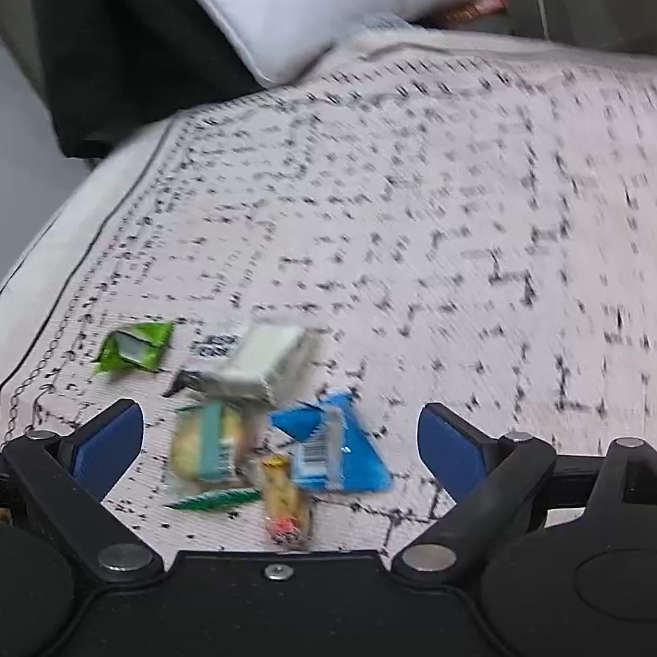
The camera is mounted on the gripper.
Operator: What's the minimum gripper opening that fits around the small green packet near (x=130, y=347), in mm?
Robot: approximately 29 millimeters
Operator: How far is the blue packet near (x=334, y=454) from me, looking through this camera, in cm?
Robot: approximately 21.7 centimeters
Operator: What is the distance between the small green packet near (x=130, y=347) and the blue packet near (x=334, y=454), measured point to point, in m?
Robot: approximately 0.177 meters
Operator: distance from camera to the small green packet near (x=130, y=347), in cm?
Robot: approximately 33.9 centimeters
